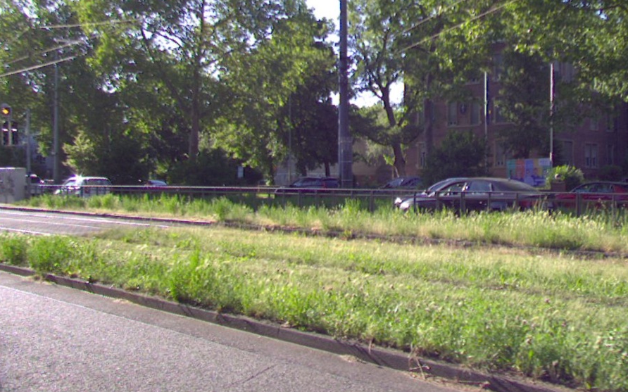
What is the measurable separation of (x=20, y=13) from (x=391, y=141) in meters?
32.1

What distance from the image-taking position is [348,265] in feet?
34.7

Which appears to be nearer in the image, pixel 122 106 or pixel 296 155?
pixel 122 106

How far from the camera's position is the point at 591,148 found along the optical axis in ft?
245

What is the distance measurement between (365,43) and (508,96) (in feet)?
45.9

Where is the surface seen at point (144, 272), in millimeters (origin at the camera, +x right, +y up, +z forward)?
(-2100, -938, 9268)

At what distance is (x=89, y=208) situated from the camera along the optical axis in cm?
2758

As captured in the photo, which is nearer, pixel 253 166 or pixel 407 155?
pixel 253 166

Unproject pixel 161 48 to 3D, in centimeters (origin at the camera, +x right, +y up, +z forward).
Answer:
(-921, 881, 4416)

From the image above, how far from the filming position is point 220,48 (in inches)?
1650

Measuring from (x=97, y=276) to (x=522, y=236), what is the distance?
7.36 metres

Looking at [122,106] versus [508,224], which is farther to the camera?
[122,106]

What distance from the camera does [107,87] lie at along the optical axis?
52.1m

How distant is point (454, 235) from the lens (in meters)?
13.7

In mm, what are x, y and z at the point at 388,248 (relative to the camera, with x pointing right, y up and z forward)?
(1432, -947, 13219)

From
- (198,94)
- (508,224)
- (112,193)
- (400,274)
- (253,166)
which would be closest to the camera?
(400,274)

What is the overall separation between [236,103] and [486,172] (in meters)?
19.7

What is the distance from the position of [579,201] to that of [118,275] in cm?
844

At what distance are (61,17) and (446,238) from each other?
146 feet

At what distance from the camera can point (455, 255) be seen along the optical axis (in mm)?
11992

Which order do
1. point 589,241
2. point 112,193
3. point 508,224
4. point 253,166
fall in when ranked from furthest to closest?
point 253,166 > point 112,193 > point 508,224 > point 589,241

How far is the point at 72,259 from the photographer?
35.6 feet

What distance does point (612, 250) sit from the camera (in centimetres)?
1104
